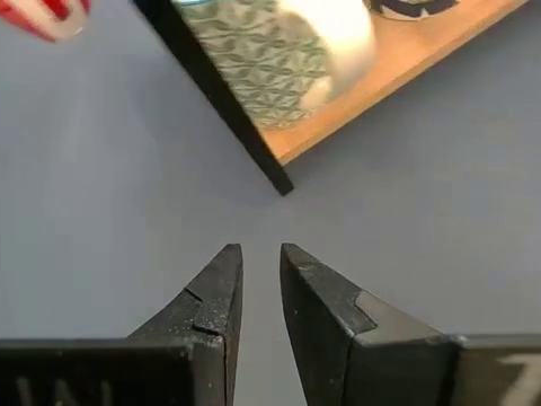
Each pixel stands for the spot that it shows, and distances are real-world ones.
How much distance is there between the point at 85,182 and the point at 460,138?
0.972ft

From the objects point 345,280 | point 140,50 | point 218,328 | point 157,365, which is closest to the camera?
point 157,365

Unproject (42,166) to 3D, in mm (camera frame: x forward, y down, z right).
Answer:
(343, -37, -227)

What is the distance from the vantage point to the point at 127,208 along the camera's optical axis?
0.292 meters

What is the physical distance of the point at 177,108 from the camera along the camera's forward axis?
31.5 centimetres

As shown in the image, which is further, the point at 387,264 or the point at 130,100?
the point at 130,100

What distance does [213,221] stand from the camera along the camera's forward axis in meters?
0.264

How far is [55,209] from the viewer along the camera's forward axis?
0.317m

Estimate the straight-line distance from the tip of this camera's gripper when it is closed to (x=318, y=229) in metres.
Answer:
0.134

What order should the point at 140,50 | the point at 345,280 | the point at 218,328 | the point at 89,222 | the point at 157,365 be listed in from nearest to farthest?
the point at 157,365, the point at 218,328, the point at 345,280, the point at 89,222, the point at 140,50

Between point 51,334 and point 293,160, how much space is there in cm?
22.9

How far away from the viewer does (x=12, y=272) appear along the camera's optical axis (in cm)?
30.4

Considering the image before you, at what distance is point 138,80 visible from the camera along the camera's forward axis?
344 mm

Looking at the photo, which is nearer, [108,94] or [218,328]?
[218,328]

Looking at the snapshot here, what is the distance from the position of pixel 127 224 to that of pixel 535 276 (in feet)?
0.870

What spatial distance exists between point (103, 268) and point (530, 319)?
0.898 ft

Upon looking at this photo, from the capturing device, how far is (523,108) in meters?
0.230

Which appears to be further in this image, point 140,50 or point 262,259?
point 140,50

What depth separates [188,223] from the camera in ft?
0.883

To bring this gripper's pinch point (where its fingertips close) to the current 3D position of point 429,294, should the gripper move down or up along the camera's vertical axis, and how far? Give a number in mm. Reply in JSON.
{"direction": "down", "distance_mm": 32}

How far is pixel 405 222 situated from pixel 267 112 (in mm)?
106

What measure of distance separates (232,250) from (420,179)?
0.555 feet

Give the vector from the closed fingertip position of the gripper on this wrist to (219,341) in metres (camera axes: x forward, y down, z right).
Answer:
(-0.055, 0.002, -0.008)

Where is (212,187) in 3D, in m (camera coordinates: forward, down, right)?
(0.274, -0.012, -0.044)

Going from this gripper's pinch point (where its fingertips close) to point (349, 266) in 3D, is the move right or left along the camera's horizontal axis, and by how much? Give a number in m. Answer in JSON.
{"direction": "right", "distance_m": 0.047}

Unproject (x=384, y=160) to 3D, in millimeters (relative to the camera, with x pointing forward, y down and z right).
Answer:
(243, -27, 72)

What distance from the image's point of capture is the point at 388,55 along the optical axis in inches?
8.33
